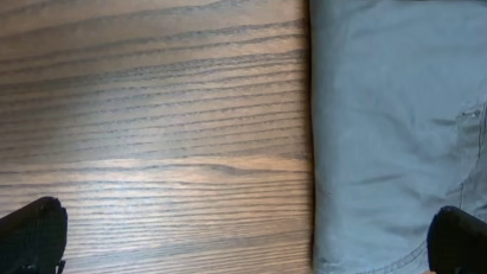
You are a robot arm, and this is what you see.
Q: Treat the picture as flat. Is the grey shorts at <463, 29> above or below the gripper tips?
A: Above.
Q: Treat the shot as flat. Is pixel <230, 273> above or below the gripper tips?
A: Below.
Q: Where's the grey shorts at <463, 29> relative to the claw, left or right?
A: Right.
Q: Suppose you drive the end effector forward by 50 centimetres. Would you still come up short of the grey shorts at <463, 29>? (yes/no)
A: no
